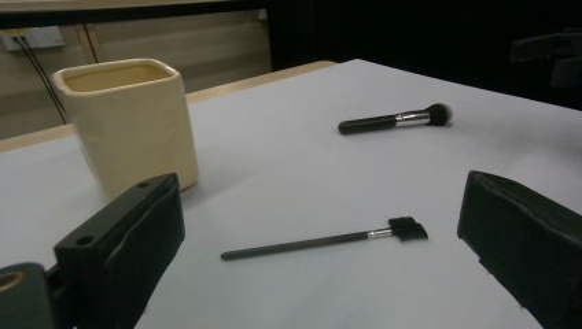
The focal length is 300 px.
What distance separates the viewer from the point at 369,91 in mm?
524

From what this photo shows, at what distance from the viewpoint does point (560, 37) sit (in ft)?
1.048

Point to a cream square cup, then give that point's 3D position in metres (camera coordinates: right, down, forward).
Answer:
[128,128], at (-0.122, -0.027, 0.221)

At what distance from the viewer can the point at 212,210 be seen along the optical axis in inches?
10.42

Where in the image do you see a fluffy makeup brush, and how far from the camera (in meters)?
[396,119], 0.395 meters

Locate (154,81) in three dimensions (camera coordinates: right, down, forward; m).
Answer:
(-0.102, -0.062, 0.220)

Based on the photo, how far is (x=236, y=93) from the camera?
1.665ft

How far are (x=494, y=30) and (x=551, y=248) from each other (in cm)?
104.9

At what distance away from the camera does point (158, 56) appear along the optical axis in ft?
4.728

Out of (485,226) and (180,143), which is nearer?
(485,226)

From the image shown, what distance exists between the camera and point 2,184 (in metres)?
0.292

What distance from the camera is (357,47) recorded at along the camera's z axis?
1.324m

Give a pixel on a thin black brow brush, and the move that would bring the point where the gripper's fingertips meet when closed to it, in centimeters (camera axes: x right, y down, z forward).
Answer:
(330,239), offset (2.1, 5.2, 12.2)

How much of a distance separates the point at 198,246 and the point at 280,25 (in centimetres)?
136.0

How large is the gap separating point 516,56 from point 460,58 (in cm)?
72.0

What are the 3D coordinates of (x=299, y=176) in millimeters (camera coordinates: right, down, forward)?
(9, 12, 310)

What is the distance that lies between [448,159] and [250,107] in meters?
0.283

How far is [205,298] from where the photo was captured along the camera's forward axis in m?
0.195

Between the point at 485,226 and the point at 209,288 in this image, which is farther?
the point at 209,288

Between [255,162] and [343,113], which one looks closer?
[255,162]
